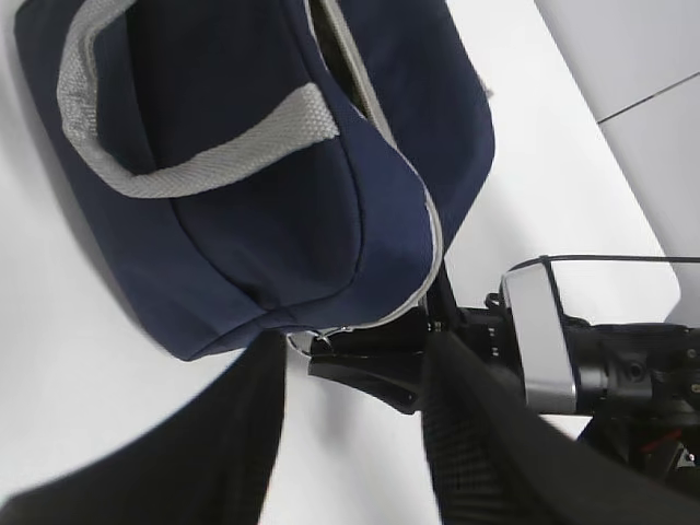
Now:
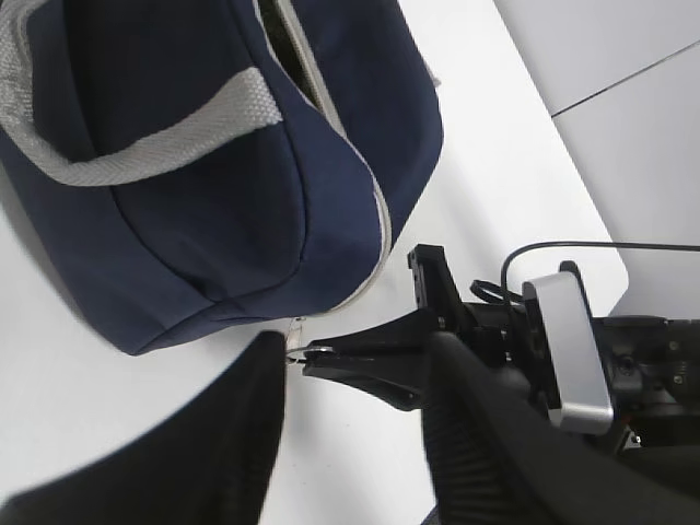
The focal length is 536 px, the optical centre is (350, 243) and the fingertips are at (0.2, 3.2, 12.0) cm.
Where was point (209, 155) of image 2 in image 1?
[267, 168]
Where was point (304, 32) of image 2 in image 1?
[357, 48]
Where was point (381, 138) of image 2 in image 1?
[432, 150]
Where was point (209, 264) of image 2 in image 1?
[263, 273]
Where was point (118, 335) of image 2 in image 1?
[172, 340]
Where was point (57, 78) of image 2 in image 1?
[121, 93]
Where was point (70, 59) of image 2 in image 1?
[133, 75]
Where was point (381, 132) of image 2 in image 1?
[432, 144]
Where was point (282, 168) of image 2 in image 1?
[339, 182]
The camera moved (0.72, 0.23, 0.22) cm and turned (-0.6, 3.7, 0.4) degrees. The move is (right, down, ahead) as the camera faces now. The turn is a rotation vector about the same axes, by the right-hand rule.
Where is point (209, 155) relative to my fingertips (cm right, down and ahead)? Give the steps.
In image 1: (267, 168)
Lens distortion: small
With the camera's turn undone = (267, 168) rotated by (0.6, -3.7, -0.4) degrees = (230, 162)
Parallax in x = 230 − 209 = 21 px
Pixels from centre = 230 − 350 = -120 px
Depth = (focal length × move right − pixels from centre × move ahead) ÷ parallax = (536 × 0.72 − (-120) × 0.22) ÷ 21 = (385.92 − (-26.4)) ÷ 21 = 412.32 ÷ 21 = 19.6 cm
Right of the camera = (x − centre x) × depth ÷ focal length = (209 − 350) × 19.6 ÷ 536 = -5.2 cm
Down from the camera = (y − centre y) × depth ÷ focal length = (155 − 243) × 19.6 ÷ 536 = -3.2 cm
Offset = (right, down, depth) − fingertips = (-5.2, -3.2, 19.6) − (0.2, 3.2, 12.0) = (-5.4, -6.4, 7.6) cm
Between the fingers? no
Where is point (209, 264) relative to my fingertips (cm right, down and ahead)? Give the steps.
In image 1: (263, 273)
Lens distortion: small
With the camera's turn undone = (263, 273) rotated by (0.6, -3.7, -0.4) degrees = (227, 268)
Parallax in x = 227 − 209 = 18 px
Pixels from centre = 227 − 350 = -123 px
Depth = (focal length × move right − pixels from centre × move ahead) ÷ parallax = (536 × 0.72 − (-123) × 0.22) ÷ 18 = (385.92 − (-27.06)) ÷ 18 = 412.98 ÷ 18 = 22.9 cm
Right of the camera = (x − centre x) × depth ÷ focal length = (209 − 350) × 22.9 ÷ 536 = -6.0 cm
Down from the camera = (y − centre y) × depth ÷ focal length = (264 − 243) × 22.9 ÷ 536 = 0.9 cm
Offset = (right, down, depth) − fingertips = (-6.0, 0.9, 22.9) − (0.2, 3.2, 12.0) = (-6.2, -2.3, 10.9) cm
Between the fingers? no
